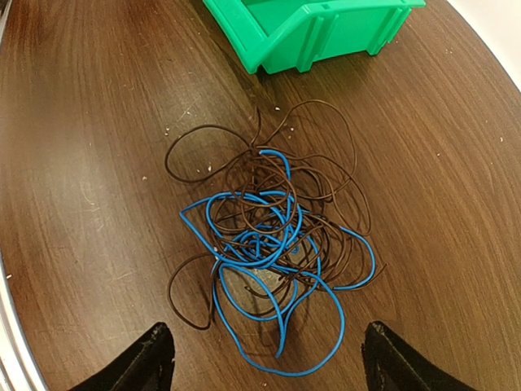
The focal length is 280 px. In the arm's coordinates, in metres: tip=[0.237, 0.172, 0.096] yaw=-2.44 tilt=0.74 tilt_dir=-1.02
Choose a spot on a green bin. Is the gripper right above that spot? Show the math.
Green bin: at (279, 36)
Spot straight below the gripper: (253, 318)
Gap right in the picture ≈ 0.013 m
Gap up in the picture ≈ 0.181 m
Picture right, in the arm's axes = (cos(yaw), sin(yaw)) = (cos(-2.44), sin(-2.44)) = (-0.764, -0.645)
Picture up, in the arm's axes = (-sin(yaw), cos(yaw)) = (0.645, -0.764)
Move = gap right * picture right + gap up * picture up = 0.013 * (-0.764, -0.645) + 0.181 * (0.645, -0.764) = (0.107, -0.147) m
Target = tip + move = (0.237, 0.172) + (0.107, -0.147) = (0.344, 0.025) m
Length of the move = sqrt(0.107^2 + (-0.147)^2) = 0.182 m
Lined up (within 0.02 m)? 0.182 >= 0.02, so no
